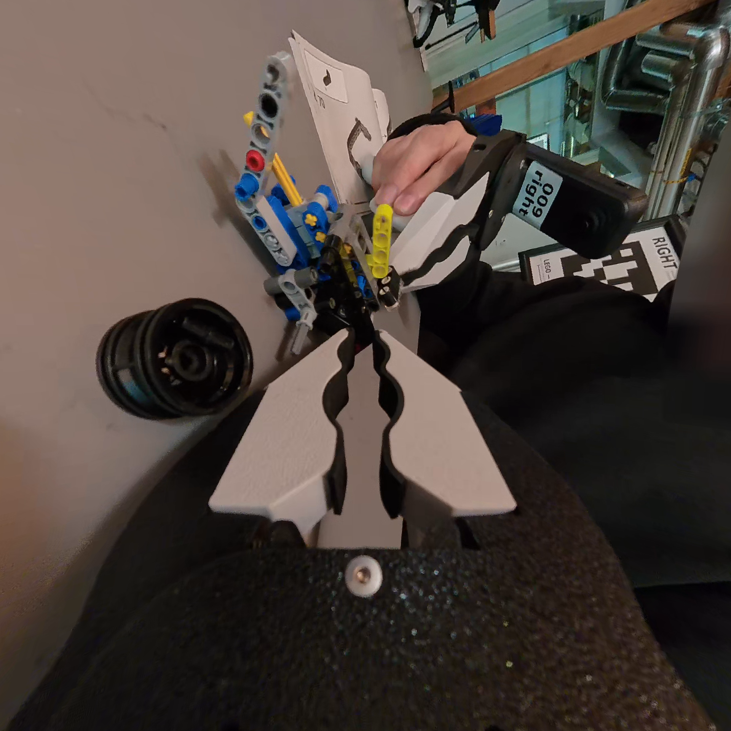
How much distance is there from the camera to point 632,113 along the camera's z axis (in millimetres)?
3628

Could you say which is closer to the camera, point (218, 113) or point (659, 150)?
point (218, 113)

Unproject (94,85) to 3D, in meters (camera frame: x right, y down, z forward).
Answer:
(-0.072, -0.075, 0.082)

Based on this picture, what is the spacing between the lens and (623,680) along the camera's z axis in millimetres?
40

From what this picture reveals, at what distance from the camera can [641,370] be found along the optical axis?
31.5 cm

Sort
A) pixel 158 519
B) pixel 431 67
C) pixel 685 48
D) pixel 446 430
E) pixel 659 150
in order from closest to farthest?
pixel 158 519
pixel 446 430
pixel 685 48
pixel 659 150
pixel 431 67

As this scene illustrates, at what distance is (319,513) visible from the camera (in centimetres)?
7.1

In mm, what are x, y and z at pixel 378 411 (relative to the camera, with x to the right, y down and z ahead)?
(10, 36, 237)

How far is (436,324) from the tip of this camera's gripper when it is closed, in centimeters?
31.3

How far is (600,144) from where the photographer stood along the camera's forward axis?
3887 mm

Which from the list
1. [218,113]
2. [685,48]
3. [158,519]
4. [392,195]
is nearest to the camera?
[158,519]

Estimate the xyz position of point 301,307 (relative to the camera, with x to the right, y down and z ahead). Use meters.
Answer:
(-0.028, -0.025, 0.133)

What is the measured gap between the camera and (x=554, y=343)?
0.360m

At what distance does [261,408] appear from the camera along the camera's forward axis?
0.293ft

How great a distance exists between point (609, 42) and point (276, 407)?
175.51 inches

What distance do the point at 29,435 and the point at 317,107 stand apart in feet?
0.782

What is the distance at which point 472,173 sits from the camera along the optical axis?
0.570 feet

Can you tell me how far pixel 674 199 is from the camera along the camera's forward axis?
9.576 feet

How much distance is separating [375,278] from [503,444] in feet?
0.320

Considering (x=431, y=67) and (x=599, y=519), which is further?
(x=431, y=67)

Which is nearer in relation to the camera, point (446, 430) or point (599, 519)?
point (446, 430)

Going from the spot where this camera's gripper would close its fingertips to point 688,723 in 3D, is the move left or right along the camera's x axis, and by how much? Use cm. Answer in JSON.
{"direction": "right", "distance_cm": 4.2}

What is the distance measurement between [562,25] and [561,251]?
587.8 centimetres

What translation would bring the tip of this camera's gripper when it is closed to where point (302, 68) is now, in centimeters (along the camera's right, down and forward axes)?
(-4.0, -17.2, 4.0)

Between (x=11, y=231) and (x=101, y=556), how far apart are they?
0.241 ft

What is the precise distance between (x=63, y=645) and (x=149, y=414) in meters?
0.048

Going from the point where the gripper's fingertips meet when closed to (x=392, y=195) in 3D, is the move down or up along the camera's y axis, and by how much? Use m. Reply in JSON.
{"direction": "up", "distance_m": 0.092}
